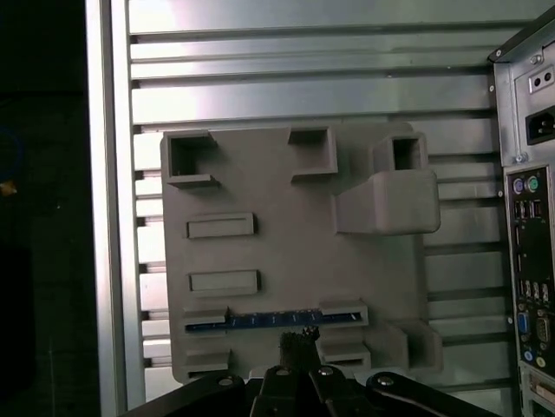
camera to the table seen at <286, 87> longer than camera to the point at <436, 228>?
yep
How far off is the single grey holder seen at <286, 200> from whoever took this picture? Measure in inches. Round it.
about 11in
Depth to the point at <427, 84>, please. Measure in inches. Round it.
about 12in
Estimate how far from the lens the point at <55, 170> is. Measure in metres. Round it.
about 1.09m
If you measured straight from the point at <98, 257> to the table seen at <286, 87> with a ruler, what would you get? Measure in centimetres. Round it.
about 22cm
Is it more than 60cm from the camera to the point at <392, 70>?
nope
